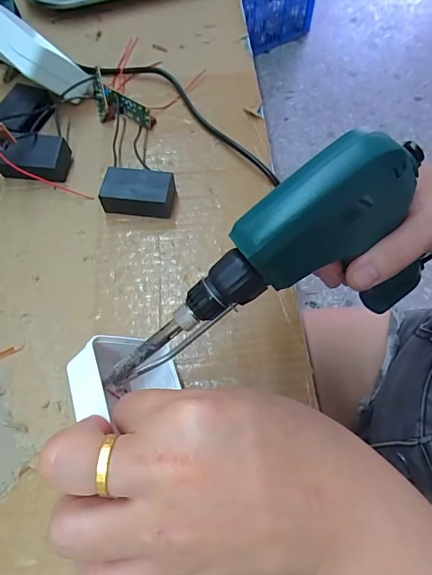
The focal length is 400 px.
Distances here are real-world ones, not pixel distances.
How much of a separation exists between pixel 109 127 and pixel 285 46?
1.777 meters

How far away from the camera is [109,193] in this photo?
0.927 feet

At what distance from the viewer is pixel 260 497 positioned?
0.129 m

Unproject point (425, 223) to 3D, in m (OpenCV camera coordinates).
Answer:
(0.111, -0.033, 0.206)

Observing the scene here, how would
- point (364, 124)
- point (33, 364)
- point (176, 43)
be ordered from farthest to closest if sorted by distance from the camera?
point (364, 124)
point (176, 43)
point (33, 364)

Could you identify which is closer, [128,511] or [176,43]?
[128,511]

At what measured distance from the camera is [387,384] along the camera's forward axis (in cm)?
39.9

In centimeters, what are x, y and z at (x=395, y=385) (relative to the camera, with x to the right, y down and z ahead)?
(18.3, 10.1, 38.9)

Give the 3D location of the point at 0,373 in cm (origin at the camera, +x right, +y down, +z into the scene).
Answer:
(-12.9, 5.3, 24.1)

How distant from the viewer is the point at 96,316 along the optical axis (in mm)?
257

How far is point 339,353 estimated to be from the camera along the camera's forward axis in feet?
1.381

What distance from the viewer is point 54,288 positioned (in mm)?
268

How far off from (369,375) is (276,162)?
1.149m

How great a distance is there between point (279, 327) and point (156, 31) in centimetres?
31.7

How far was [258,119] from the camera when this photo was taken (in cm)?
33.5

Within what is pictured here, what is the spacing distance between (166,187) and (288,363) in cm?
14.8

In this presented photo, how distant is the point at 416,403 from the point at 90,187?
336 millimetres

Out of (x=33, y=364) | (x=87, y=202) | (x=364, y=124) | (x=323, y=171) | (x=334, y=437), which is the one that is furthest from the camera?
(x=364, y=124)

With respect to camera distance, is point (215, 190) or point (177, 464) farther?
point (215, 190)

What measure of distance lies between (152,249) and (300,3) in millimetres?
1945

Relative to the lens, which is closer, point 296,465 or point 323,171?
point 296,465

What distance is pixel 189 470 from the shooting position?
4.97 inches

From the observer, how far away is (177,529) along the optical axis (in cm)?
12.4
